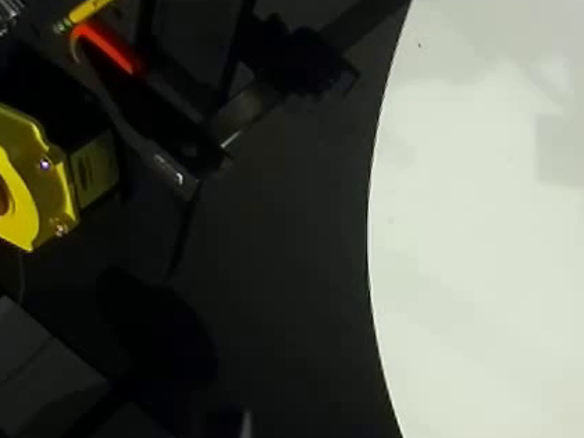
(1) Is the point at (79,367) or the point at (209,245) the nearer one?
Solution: The point at (209,245)
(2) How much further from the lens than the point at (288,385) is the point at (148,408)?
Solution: 0.39 meters
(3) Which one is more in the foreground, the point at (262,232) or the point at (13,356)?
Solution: The point at (262,232)
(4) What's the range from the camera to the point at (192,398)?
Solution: 2.41 meters
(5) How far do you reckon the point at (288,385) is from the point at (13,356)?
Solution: 0.80 meters
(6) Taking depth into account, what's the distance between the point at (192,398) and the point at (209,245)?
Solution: 0.56 meters
